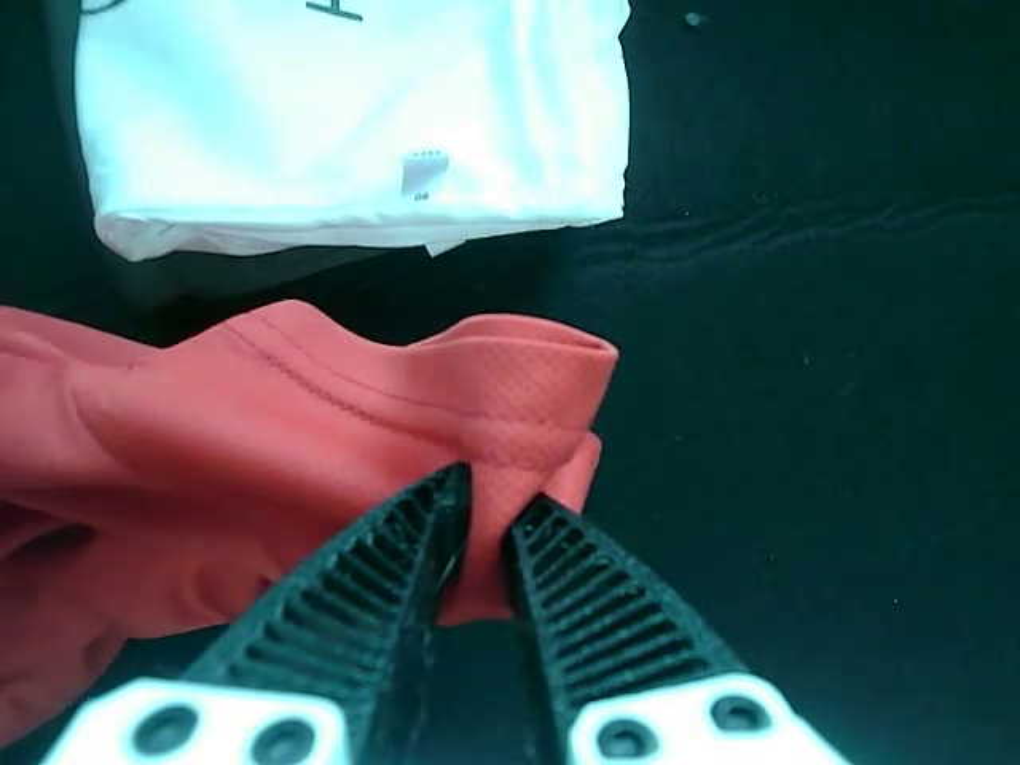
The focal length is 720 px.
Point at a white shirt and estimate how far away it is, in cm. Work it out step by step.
Pixel: (351, 110)
Endpoints: (78, 130), (628, 130)
Size in pixels = 628 − 78 = 550 px
True size ≈ 16.5 cm
Depth = focal length × true size / size in pixels = 720 × 16.5 / 550 = 21.6 cm
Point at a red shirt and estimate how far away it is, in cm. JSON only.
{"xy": [238, 432], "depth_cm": 14.5}
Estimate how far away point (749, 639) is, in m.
0.280
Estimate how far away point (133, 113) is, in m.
0.198
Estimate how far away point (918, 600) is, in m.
0.306
